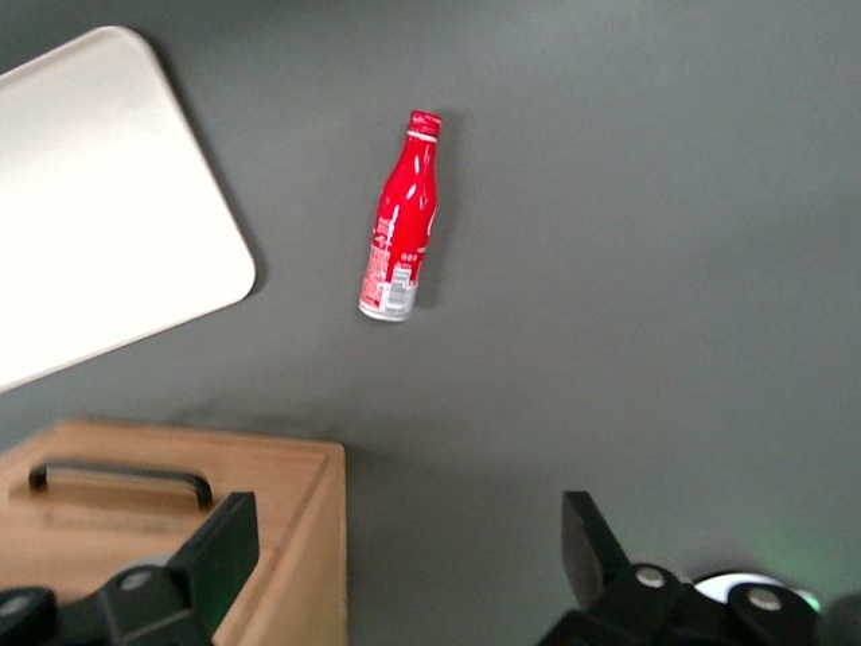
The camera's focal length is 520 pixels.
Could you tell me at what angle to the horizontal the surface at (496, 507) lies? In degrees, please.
0
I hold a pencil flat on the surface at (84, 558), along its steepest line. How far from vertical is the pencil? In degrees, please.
5
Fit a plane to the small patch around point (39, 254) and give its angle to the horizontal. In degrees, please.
1
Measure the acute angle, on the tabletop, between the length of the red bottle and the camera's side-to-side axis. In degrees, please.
76
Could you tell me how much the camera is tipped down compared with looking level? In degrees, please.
72
